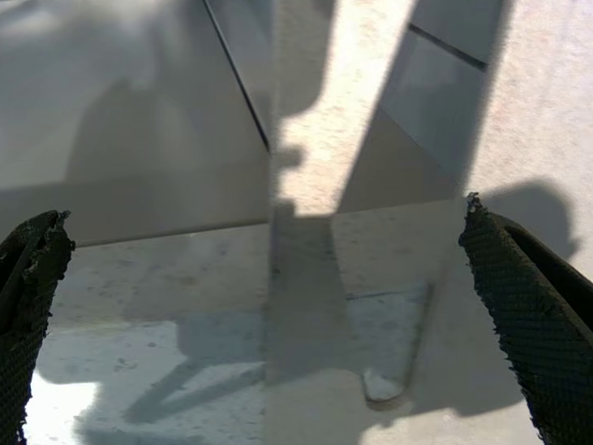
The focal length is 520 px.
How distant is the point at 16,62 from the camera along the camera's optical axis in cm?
41.8

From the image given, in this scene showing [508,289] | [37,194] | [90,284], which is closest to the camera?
[508,289]

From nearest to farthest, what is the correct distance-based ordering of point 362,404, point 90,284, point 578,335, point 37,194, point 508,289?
1. point 578,335
2. point 508,289
3. point 90,284
4. point 362,404
5. point 37,194

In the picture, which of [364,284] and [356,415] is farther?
[356,415]

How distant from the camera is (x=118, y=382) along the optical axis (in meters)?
0.158

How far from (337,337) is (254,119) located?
0.618 feet

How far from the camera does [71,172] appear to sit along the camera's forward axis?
257 millimetres

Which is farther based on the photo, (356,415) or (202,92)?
(202,92)

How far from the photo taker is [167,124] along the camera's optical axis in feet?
1.023

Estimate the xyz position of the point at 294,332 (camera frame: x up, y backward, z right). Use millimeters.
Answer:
(-34, -160, -2)

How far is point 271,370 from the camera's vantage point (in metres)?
0.168

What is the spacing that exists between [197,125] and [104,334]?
0.189 m

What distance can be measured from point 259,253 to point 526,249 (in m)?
0.084

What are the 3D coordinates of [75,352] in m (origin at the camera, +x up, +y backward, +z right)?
(-0.039, -0.147, -0.067)

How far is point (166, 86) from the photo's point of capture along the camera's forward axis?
1.202 ft

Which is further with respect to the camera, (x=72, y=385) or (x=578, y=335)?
(x=72, y=385)

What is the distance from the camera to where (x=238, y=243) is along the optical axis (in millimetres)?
172

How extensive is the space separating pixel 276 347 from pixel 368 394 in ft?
0.143

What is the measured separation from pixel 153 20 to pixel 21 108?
0.242 metres

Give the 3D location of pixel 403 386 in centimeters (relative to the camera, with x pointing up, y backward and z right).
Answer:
(-5.7, -18.5, 3.6)

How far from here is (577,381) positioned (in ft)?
0.269

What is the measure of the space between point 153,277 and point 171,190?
0.314 ft

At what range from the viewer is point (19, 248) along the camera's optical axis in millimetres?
94
